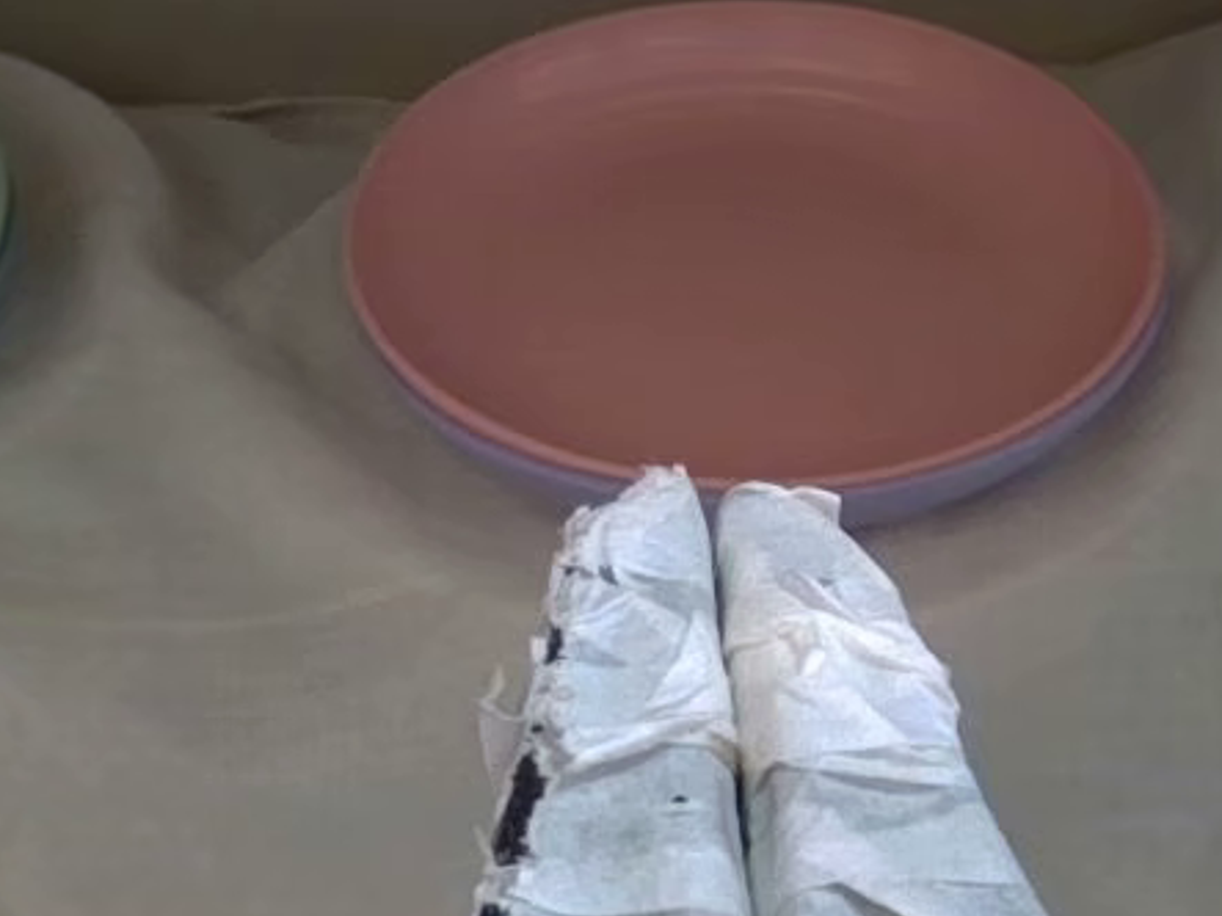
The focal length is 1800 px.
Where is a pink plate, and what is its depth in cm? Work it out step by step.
Position in the image: (746, 227)
Edge pixels: (354, 205), (1158, 291)
Span in the image = sqrt((1158 - 354)**2 + (291 - 205)**2) = 809 px
Real span ~ 19.9 cm
Distance = focal length * real span / span in the image = 1800 * 19.9 / 809 = 44.3 cm
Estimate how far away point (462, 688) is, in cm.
38.2
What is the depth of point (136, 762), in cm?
38.8
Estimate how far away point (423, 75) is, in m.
0.666
